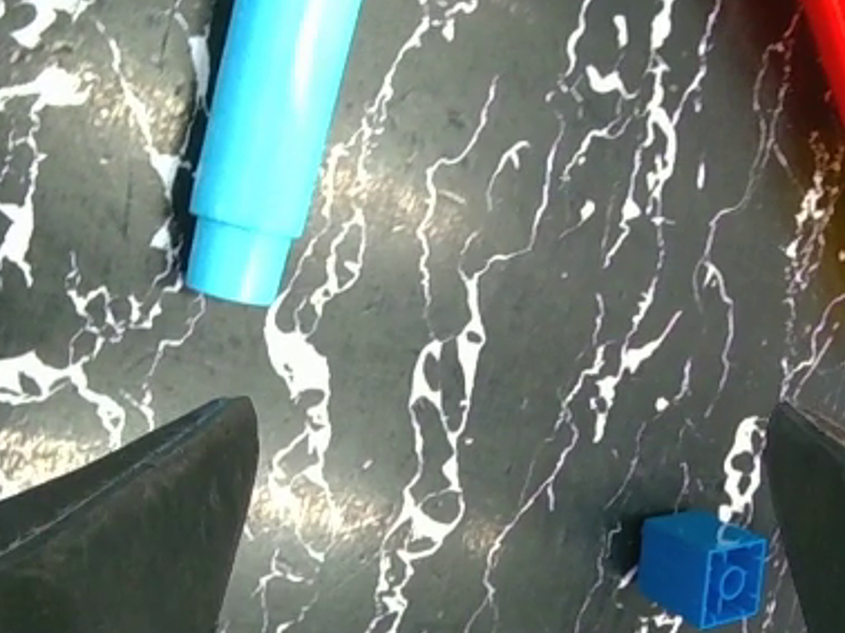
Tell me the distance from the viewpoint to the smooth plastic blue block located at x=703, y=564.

Roughly 334 millimetres from the viewpoint.

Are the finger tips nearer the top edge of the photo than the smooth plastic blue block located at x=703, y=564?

Yes.

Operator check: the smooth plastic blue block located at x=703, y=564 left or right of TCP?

I'm going with right.

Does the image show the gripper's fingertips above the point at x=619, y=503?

Yes.

